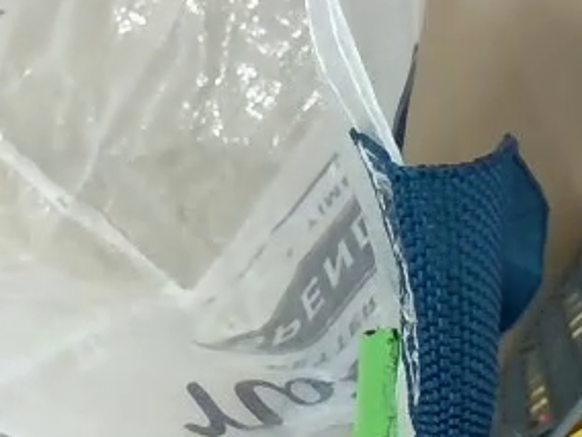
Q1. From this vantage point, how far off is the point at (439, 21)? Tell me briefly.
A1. The distance from the camera to the point at (439, 21) is 34.2 centimeters.

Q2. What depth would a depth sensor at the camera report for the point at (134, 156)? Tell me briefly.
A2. Measured from the camera, the point at (134, 156) is 36.7 centimeters away.

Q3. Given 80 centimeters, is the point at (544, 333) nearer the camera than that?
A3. Yes

